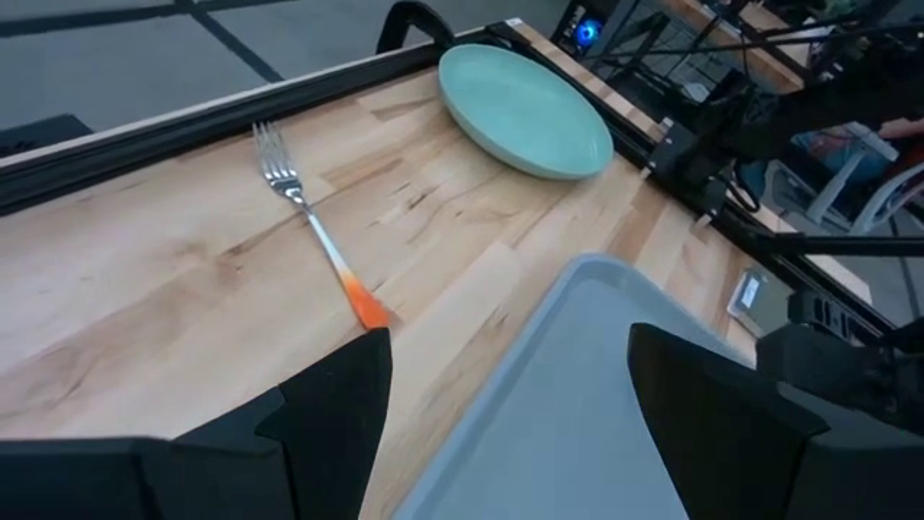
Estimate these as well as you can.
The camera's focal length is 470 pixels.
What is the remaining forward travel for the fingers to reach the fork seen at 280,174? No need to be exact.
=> approx. 12 inches
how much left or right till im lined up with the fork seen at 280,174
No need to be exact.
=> left: 7 inches
